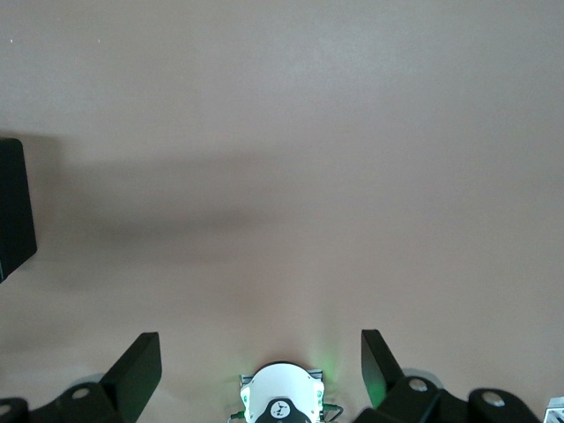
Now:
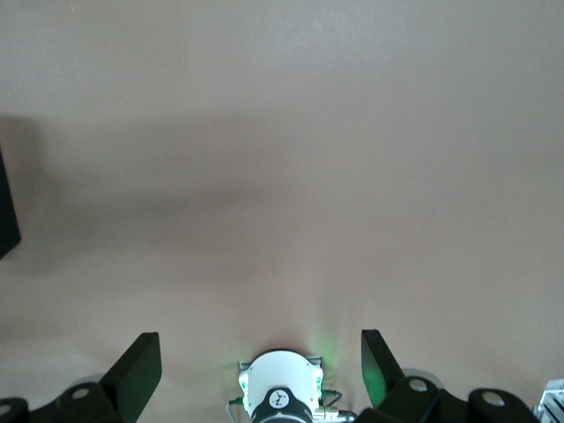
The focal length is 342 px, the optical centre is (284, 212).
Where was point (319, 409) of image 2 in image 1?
[320, 421]
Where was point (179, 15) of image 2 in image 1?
[192, 46]
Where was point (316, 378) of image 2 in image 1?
[317, 392]
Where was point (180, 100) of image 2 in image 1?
[191, 120]
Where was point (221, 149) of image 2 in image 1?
[228, 165]
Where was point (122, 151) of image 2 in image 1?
[136, 167]
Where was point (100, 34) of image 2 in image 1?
[121, 62]
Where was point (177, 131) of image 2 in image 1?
[187, 149]
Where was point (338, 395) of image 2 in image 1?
[339, 409]
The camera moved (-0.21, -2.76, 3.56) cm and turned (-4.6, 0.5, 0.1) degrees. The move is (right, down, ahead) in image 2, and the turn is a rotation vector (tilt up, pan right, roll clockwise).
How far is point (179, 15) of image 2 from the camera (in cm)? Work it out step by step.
Same point in image 1: (192, 46)
Lens distortion: small
Without the rotation = (192, 46) rotated by (4.6, -0.5, -0.1) degrees = (184, 10)
Disparity in x = 184 - 179 = 5 px, too small to triangulate
Estimated depth ≈ 48.7 cm
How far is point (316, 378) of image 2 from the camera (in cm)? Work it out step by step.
Same point in image 1: (317, 392)
Lens distortion: small
Without the rotation = (317, 392) rotated by (4.6, -0.5, -0.1) degrees = (313, 358)
Disparity in y = 358 - 378 = -20 px
Pixels from centre = 358 - 212 = 146 px
Depth = (focal length × move down - pixels from centre × move ahead) / disparity = (342 × (-2.76) - 146 × 3.56) / (-20) = (-943.92 - 519.76) / (-20) = -1463.68 / (-20) = 73.2 cm
